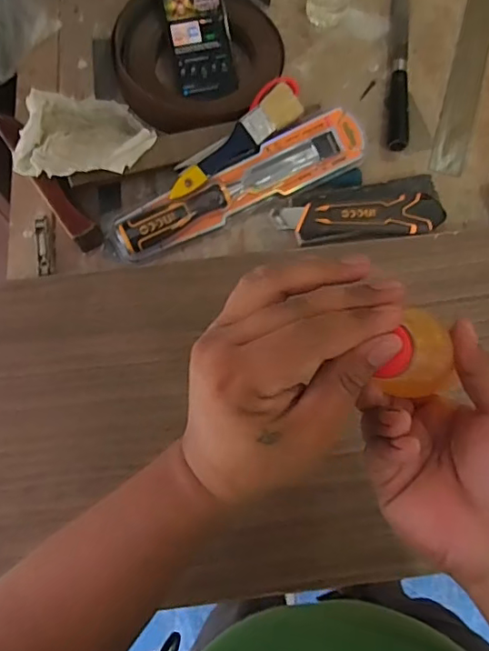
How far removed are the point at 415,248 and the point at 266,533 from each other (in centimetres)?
34.3

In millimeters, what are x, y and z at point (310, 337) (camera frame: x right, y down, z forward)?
(29, 5, 245)

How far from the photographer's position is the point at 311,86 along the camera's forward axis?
27.01 inches

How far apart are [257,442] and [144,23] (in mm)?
611

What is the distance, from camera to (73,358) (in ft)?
1.88

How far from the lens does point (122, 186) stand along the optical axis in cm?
64.4

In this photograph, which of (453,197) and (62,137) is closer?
(62,137)

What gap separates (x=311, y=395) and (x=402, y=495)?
0.324 feet

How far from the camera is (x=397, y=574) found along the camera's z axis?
20.91 inches

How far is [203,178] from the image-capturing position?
60.9 centimetres

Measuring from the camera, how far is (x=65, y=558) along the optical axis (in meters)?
0.30

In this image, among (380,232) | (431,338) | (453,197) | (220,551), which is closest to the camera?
(431,338)

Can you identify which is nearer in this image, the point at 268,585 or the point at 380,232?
the point at 268,585

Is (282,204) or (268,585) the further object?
(282,204)

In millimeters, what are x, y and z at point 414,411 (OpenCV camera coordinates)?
(106, 54, 349)

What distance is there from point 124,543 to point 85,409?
298 mm

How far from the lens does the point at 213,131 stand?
623 millimetres

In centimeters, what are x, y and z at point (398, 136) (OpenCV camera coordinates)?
(18.8, -23.1, 65.9)

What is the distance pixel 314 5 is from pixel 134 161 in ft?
1.15

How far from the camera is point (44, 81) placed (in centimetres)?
68.0

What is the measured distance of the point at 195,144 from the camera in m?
0.62

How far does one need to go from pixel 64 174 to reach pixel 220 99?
0.22 m

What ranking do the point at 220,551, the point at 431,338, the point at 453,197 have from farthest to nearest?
the point at 453,197
the point at 220,551
the point at 431,338
